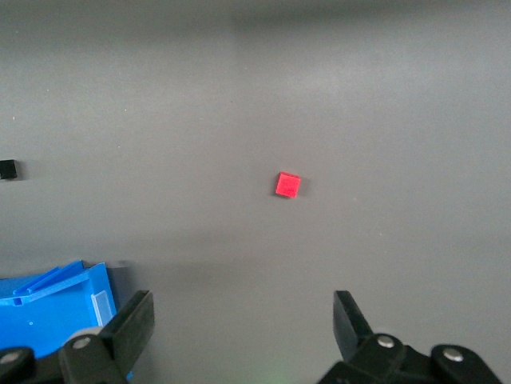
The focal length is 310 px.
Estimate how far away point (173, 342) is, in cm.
65.4
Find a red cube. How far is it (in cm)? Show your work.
Pixel: (288, 184)
Opposite edges: (285, 196), (290, 174)
Size in pixels = √((290 - 285)² + (196 - 174)²) = 23 px
Physical size ≈ 4.1 cm
Distance from the camera = focal length · physical size / size in pixels = 310 · 4.1 / 23 = 55.3 cm
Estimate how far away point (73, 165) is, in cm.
59.0
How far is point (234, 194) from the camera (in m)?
0.587
